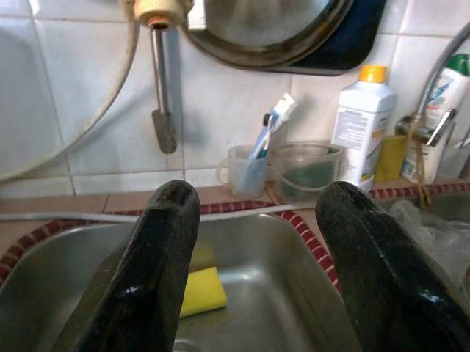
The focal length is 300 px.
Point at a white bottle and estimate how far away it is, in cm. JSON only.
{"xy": [366, 102], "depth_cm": 45.4}
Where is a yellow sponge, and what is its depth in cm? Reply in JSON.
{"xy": [204, 295], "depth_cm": 48.5}
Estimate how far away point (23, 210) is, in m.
0.452
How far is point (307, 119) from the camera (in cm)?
54.0
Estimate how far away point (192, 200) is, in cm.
10.2
